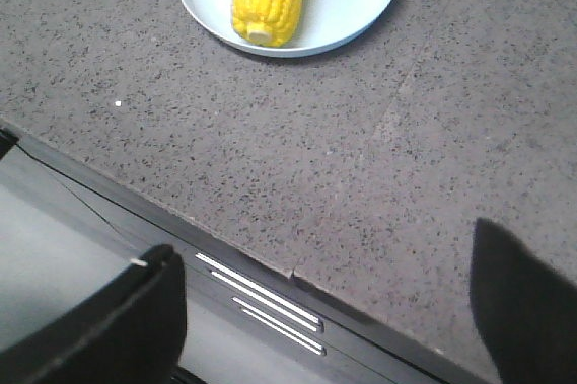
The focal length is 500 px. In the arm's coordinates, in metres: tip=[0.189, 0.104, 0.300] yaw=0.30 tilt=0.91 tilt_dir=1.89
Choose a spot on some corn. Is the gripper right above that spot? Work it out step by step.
Corn: at (267, 2)
Going straight down, the gripper lands at: (344, 376)
Error right in the image ≈ -0.046 m
Error up in the image ≈ 0.236 m
Image right, in the arm's axes = (cos(yaw), sin(yaw)) = (cos(0.30), sin(0.30)) = (0.955, 0.296)
Image up, in the arm's axes = (-sin(yaw), cos(yaw)) = (-0.296, 0.955)
Move = error right × image right + error up × image up = -0.046 × (0.955, 0.296) + 0.236 × (-0.296, 0.955) = (-0.114, 0.212) m
Target = tip + move = (0.189, 0.104) + (-0.114, 0.212) = (0.075, 0.316) m
Length of the move = √((-0.114)² + 0.212²) = 0.241 m
Lined up (within 0.02 m)? 0.241 ≥ 0.02, so no
